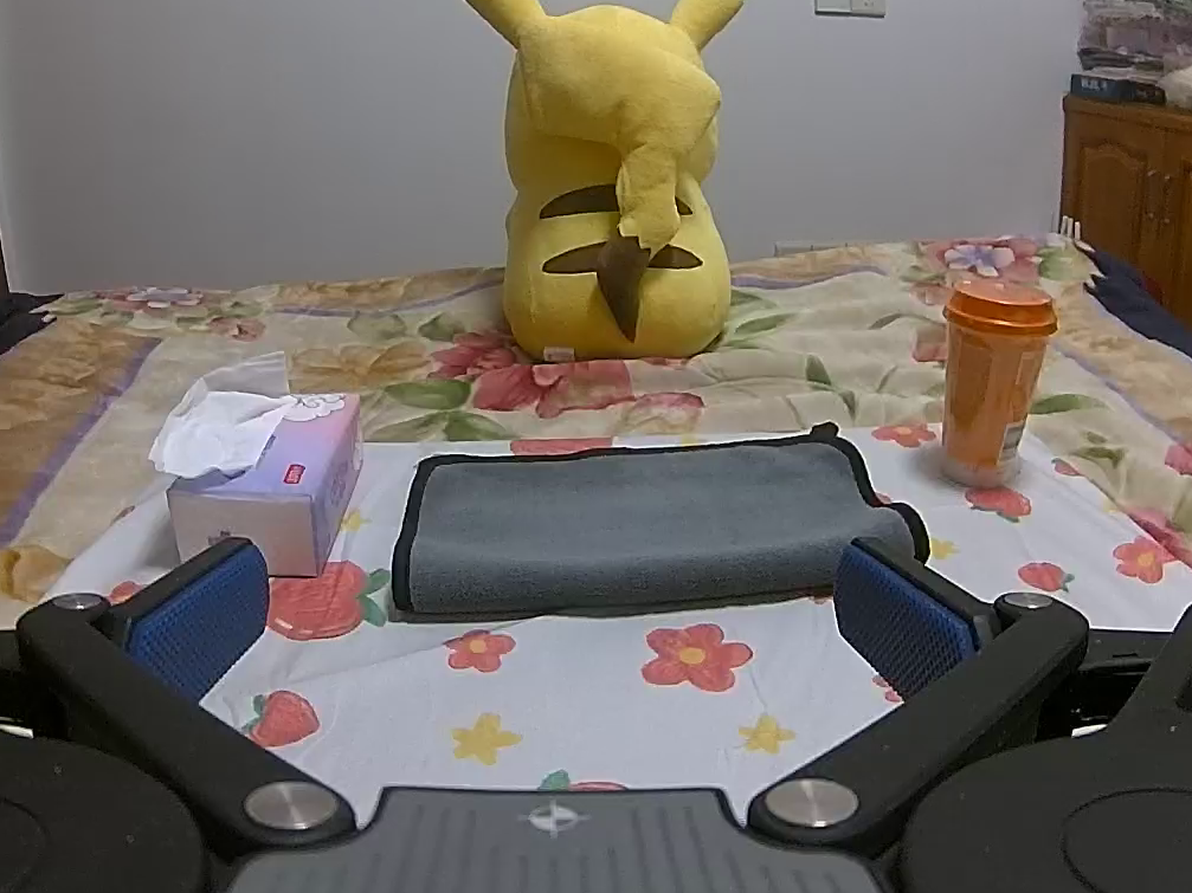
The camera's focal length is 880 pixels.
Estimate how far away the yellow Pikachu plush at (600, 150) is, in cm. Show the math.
Physical size ~ 34.9 cm
Endpoints: (599, 356), (601, 6)
Size in pixels = sqrt((601 - 599)**2 + (356 - 6)**2) = 350 px
Distance = focal length * physical size / size in pixels = 880 * 34.9 / 350 = 87.7 cm
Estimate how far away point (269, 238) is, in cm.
185.0
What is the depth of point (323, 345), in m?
0.955
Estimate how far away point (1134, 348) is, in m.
0.859
